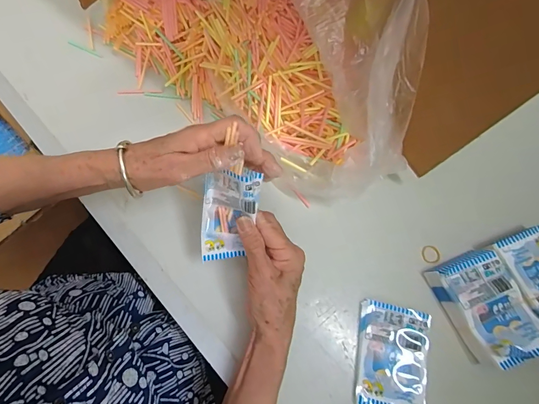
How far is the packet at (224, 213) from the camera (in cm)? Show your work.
Edges: (229, 170), (223, 259)
Physical span ≈ 8.9 cm
Span in the image = sqrt((229 - 223)^2 + (259 - 170)^2) = 89 px
Focal length ≈ 330 px
Depth = focal length * physical span / span in the image = 330 * 8.9 / 89 = 33.0 cm
